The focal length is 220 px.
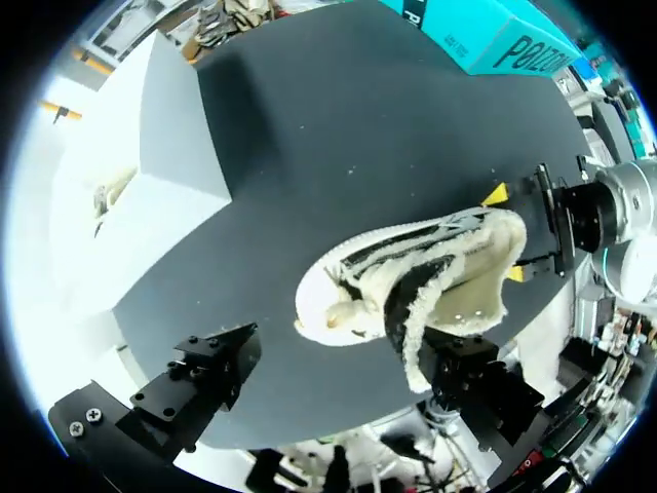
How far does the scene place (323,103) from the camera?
22.0cm

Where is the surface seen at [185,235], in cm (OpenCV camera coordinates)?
(-19.5, -2.2, 23.5)

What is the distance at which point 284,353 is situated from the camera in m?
0.242

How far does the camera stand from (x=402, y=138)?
222 millimetres

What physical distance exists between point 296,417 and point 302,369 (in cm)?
10.0

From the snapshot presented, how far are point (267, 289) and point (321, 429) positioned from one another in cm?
23.9

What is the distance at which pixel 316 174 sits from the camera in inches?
8.94

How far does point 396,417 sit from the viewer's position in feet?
2.310

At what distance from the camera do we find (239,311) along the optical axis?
239 millimetres

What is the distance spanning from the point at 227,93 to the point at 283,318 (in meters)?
0.317

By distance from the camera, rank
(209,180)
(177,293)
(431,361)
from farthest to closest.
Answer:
(177,293)
(209,180)
(431,361)

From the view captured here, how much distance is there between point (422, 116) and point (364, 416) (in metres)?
0.415

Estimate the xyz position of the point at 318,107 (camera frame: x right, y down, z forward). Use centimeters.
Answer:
(-1.9, -17.6, 22.1)

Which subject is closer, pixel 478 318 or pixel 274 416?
pixel 478 318

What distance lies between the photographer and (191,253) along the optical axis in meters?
0.236

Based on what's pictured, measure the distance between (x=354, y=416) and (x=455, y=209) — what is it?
1.020ft

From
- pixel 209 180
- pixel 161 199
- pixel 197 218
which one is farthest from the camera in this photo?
pixel 197 218

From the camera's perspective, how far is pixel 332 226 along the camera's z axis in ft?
0.757

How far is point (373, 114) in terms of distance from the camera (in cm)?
22.0

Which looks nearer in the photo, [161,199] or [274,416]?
[161,199]

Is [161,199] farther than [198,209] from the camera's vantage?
No

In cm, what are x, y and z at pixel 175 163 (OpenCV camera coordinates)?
(-13.4, -7.4, 13.4)

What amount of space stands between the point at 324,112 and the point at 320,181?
9.0 cm
